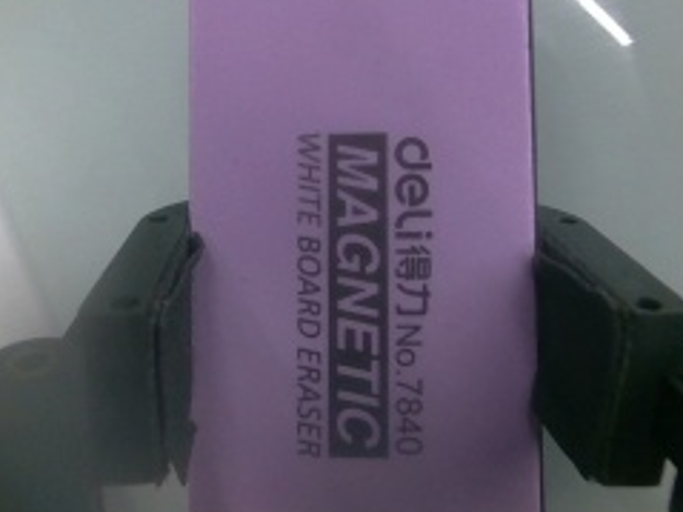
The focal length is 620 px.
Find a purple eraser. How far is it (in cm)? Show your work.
Location: (364, 201)
Edges: (204, 234), (532, 234)
Apparent size = 532 - 204 = 328 px
Actual size ≈ 4.4 cm
Depth = focal length × actual size / apparent size = 620 × 4.4 / 328 = 8.3 cm
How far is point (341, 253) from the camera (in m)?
0.084
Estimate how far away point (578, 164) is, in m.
0.112
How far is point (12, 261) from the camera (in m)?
0.170
